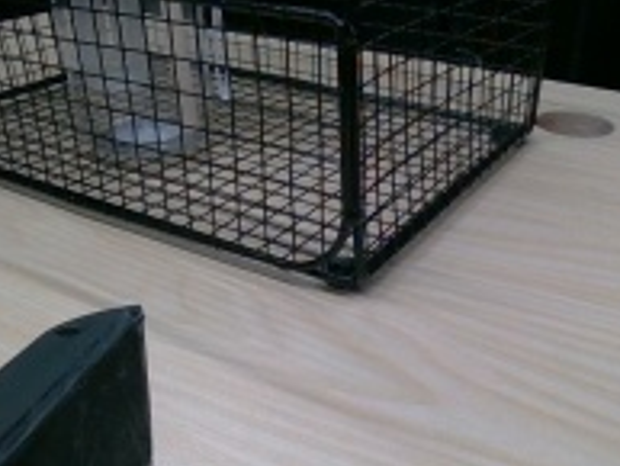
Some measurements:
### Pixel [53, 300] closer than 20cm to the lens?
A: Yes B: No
B

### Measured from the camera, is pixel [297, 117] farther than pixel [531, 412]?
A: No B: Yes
B

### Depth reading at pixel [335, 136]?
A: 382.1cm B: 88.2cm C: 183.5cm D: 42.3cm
D

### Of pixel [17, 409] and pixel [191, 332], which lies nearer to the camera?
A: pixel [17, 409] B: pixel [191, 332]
A

